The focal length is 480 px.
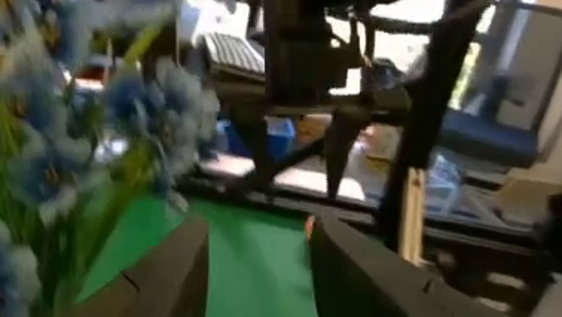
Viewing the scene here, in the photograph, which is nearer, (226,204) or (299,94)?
(299,94)

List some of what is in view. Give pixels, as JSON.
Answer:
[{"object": "blue sprays", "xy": [28, 112]}]

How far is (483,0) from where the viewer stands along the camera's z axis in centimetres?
57.8

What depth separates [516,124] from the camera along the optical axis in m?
2.63

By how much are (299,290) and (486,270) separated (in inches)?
11.57

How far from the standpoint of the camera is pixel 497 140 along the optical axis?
2484 millimetres

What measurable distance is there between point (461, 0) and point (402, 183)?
0.23 m

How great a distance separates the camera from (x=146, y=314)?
63mm

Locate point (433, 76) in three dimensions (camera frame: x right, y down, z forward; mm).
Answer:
(180, -98, 612)

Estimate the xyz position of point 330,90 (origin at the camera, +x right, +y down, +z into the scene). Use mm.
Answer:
(38, -55, 399)

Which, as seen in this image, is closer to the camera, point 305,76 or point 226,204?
point 305,76

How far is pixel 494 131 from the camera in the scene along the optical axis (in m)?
2.60

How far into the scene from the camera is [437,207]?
0.74m

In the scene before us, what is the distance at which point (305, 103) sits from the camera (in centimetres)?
40.7

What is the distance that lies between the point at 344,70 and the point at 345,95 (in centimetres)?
2.4

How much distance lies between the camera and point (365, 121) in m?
0.42

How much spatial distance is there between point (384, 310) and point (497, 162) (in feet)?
8.55

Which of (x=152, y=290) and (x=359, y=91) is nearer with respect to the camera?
(x=152, y=290)
